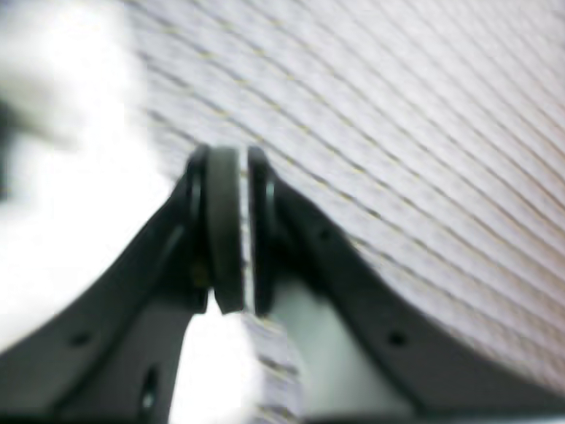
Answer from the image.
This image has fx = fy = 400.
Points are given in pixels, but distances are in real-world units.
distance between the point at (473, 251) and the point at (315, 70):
220mm
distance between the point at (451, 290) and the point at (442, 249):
35mm
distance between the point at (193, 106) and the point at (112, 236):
92mm
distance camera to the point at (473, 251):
380mm
